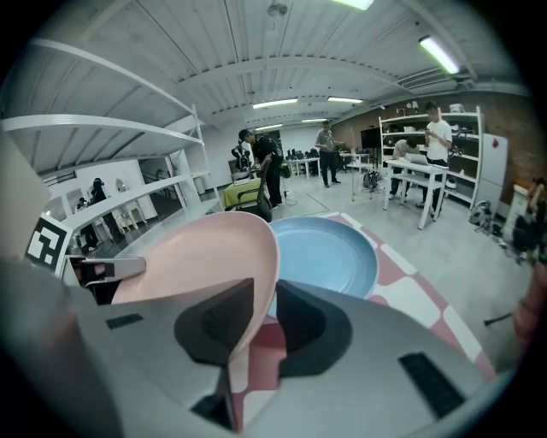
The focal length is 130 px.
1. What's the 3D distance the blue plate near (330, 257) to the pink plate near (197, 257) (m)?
0.24 meters
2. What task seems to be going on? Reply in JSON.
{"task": "handling plates with a gripper", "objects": ["pink plate", "blue plate"]}
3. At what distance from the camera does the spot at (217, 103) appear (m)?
2.65 meters
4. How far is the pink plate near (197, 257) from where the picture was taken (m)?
0.18 meters
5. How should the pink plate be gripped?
Close the jaws gently on its rim and keep it steady so it doesn't slip or knock the other plate.
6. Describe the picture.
A wide-angle view from a gripper shows two plates, one pink and one blue, over a pink-and-white checkered surface, with several people and white shelves in a large room behind.
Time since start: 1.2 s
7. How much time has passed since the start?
1.2 seconds
